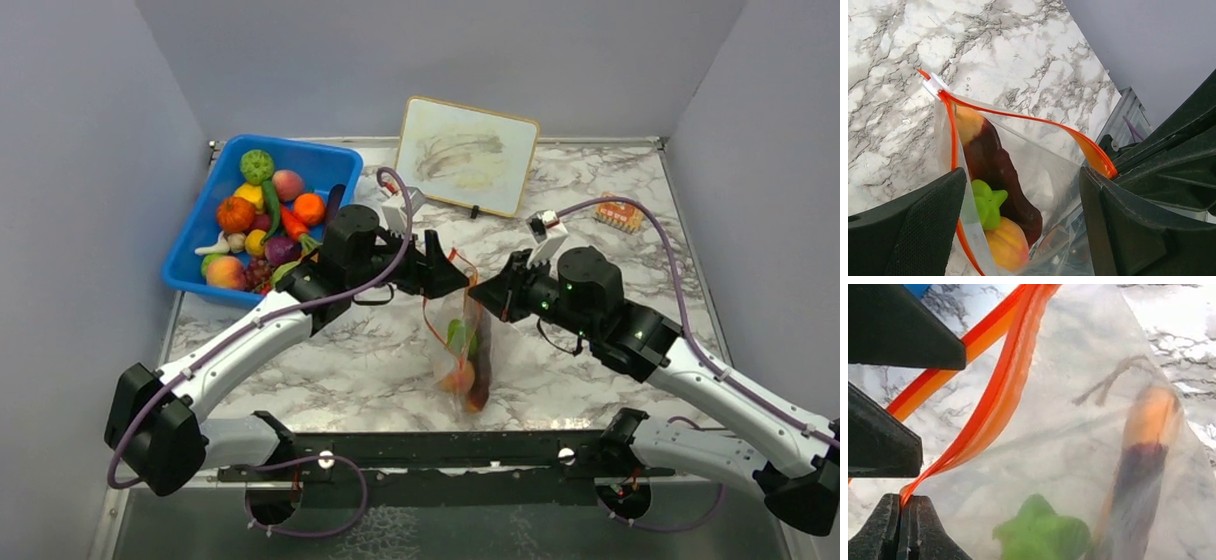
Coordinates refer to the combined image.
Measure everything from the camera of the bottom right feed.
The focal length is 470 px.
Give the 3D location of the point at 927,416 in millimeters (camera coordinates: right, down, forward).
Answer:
(-103, -6, 452)

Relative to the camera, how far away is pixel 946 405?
1.473 feet

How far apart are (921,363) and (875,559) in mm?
132

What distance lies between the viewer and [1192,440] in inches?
14.37

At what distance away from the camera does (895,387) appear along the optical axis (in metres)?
0.477

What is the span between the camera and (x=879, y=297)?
7.43 inches

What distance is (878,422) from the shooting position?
0.435 feet

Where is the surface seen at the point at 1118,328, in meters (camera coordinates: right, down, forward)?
(0.068, -0.076, 0.410)

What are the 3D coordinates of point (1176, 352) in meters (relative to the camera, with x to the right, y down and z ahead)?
(0.107, -0.052, 0.388)

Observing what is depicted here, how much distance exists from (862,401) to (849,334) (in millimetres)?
81

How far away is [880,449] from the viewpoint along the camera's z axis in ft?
0.448

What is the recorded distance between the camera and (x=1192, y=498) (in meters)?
0.355

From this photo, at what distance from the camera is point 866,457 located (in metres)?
0.138

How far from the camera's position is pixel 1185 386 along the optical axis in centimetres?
37.8

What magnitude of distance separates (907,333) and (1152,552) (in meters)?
0.251
